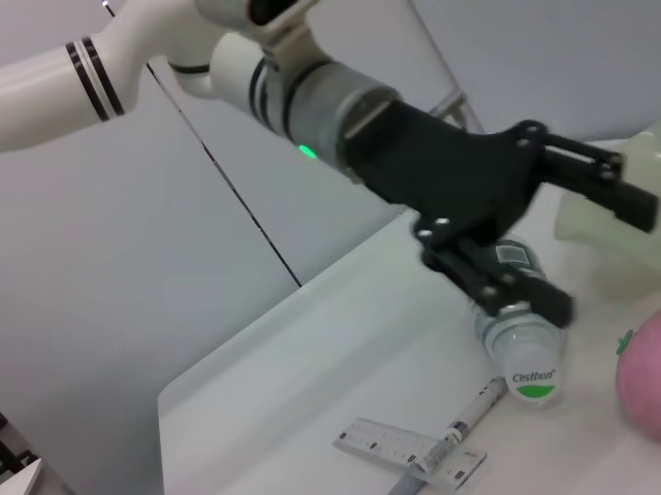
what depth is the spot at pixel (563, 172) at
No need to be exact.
0.32 meters
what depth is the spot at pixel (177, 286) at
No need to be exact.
0.83 meters
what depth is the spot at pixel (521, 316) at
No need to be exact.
0.39 meters
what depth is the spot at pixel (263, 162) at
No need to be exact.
0.85 meters
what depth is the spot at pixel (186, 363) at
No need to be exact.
0.85 meters
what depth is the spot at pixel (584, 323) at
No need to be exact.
0.43 meters
